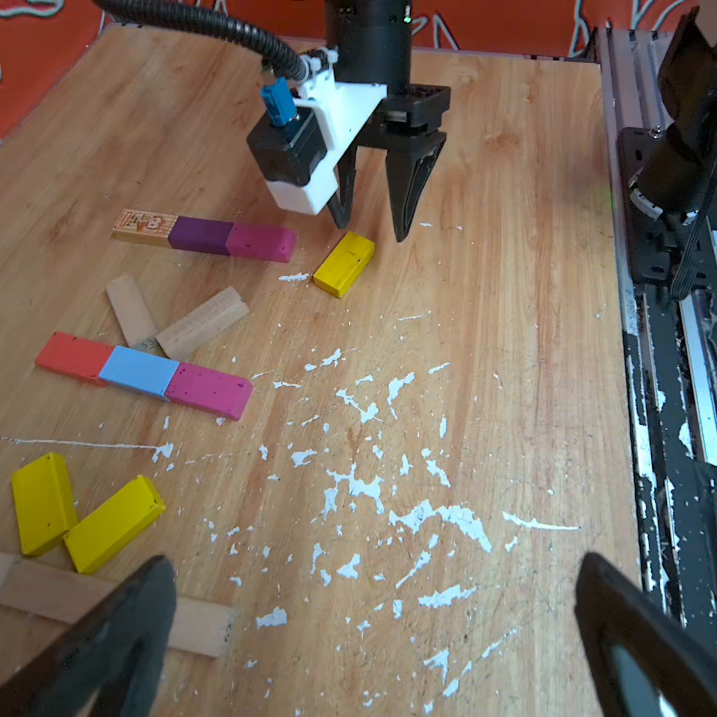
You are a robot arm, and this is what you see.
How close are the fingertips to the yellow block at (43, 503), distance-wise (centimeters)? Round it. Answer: About 30 cm straight-line.
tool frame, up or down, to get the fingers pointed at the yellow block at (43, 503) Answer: Shift down.
